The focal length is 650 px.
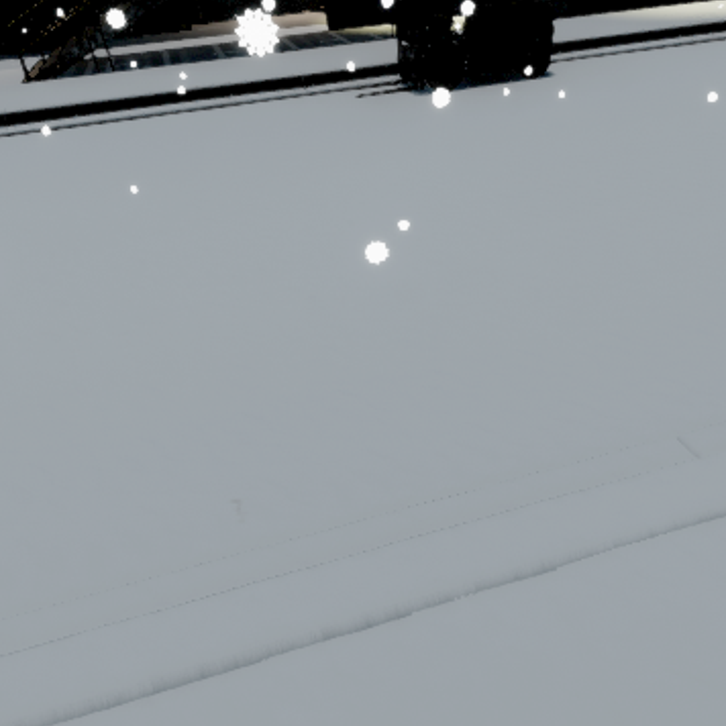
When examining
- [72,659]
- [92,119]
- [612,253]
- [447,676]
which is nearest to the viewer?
[447,676]

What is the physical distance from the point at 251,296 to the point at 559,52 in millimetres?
10739

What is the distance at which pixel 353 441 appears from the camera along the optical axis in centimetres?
388

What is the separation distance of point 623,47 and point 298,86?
21.3ft

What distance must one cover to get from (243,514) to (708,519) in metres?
2.28

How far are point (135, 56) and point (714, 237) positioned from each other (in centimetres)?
1553

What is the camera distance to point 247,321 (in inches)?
208

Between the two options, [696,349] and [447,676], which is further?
[696,349]

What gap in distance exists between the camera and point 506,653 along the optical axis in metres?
2.29

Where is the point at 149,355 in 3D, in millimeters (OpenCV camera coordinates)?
(-1554, -25, 4978)

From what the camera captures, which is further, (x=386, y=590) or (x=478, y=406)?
(x=478, y=406)

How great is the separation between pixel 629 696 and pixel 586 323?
10.3 feet

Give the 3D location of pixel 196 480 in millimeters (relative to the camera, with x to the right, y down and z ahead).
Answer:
(-936, 683, 3738)

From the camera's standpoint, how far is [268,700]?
2256 millimetres

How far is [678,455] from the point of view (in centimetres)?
337

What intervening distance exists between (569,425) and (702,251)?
2.82m

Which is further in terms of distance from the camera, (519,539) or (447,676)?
(519,539)

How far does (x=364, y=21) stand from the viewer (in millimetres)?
15355

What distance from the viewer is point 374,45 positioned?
1475 cm

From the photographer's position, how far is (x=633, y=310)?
4.87m

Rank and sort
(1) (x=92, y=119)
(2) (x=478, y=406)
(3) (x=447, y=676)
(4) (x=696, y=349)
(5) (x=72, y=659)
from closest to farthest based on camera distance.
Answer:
(3) (x=447, y=676), (5) (x=72, y=659), (2) (x=478, y=406), (4) (x=696, y=349), (1) (x=92, y=119)

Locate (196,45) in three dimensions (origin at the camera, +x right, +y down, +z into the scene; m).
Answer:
(-4.11, -7.87, 17.90)

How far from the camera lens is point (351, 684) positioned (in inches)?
88.8
